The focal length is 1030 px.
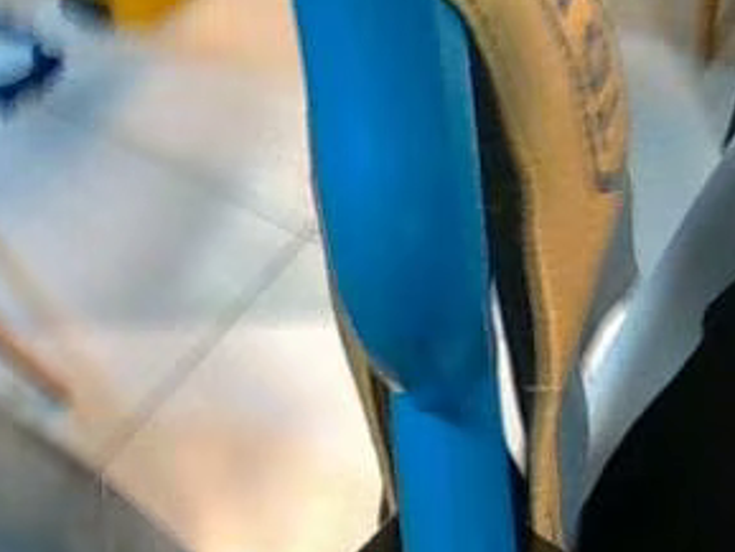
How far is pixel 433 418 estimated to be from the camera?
0.062m

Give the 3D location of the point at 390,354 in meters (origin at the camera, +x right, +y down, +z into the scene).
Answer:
(0.001, 0.005, 0.061)

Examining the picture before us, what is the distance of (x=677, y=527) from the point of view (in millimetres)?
312

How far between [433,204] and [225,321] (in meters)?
1.174

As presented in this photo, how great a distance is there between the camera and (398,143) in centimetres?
5.9

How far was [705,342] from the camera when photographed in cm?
34.2

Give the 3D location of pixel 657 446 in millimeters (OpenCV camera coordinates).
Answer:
(94, 56, 332)

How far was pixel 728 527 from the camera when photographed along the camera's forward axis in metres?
0.296

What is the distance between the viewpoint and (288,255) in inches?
50.10

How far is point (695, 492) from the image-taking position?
310 mm

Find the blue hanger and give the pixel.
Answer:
(405, 273)

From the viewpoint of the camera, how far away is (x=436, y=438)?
62mm
